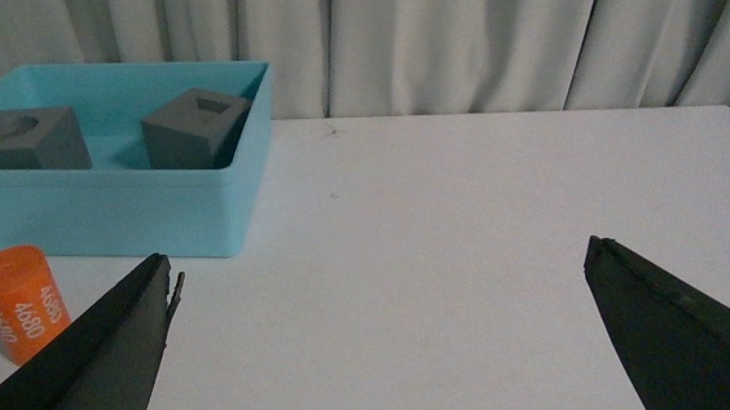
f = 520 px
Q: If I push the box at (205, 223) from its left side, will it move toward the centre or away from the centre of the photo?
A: toward the centre
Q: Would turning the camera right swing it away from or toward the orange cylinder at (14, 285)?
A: away from
